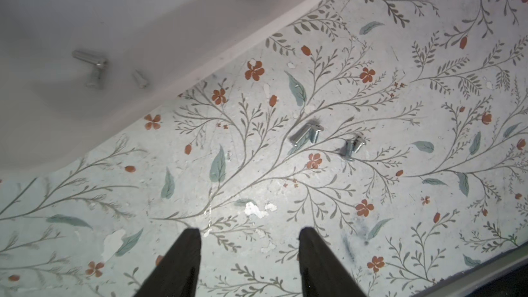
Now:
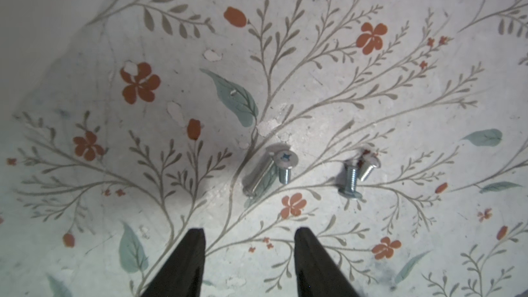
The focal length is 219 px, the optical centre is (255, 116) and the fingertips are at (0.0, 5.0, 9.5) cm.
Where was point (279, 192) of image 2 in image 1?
[308, 149]
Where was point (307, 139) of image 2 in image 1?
[328, 121]
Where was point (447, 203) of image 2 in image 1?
[403, 185]
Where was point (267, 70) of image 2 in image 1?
[315, 79]
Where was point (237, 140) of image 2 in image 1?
[293, 112]
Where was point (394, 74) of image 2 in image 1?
[376, 96]
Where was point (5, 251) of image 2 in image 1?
[152, 147]
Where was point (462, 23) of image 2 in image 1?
[412, 79]
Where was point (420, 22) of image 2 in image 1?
[391, 73]
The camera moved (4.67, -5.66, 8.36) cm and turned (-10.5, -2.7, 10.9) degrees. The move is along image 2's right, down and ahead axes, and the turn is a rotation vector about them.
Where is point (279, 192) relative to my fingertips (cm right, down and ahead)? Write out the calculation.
Same point in image 1: (308, 149)
Lens distortion: small
Corrected for the turn = (308, 149) rotated by (10.5, 2.7, -10.9) degrees = (320, 97)
Shift in y = 97 - 192 = -95 px
Pixels from centre = 97 - 116 = -19 px
Depth = (focal length · move down - pixels from centre · move ahead) / shift = (219 · (-5.66) - (-19) · 8.36) / (-95) = (-1239.54 - (-158.84)) / (-95) = -1080.7 / (-95) = 11.4 cm
Right of the camera ≈ 1.3 cm
Down from the camera ≈ 3.7 cm
From the fingertips = (right, down, depth) - fingertips = (1.3, 3.7, 11.4) - (0.0, 5.0, 9.5) = (1.3, -1.3, 1.9) cm
Between the fingers? no
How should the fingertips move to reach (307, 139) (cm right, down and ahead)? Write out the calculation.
Same point in image 1: (328, 121)
Lens distortion: small
Corrected for the turn = (328, 121) rotated by (10.5, 2.7, -10.9) degrees = (337, 65)
Shift in y = 65 - 139 = -74 px
Pixels from centre = 65 - 116 = -51 px
Depth = (focal length · move down - pixels from centre · move ahead) / shift = (219 · (-5.66) - (-51) · 8.36) / (-74) = (-1239.54 - (-426.36)) / (-74) = -813.18 / (-74) = 11.0 cm
Right of the camera = (x - centre x) · depth / focal length = (307 - 255) · 11.0 / 219 = 2.6 cm
Down from the camera = (y - centre y) · depth / focal length = (139 - 116) · 11.0 / 219 = 1.2 cm
From the fingertips = (right, down, depth) - fingertips = (2.6, 1.2, 11.0) - (0.0, 5.0, 9.5) = (2.6, -3.8, 1.5) cm
Between the fingers? no
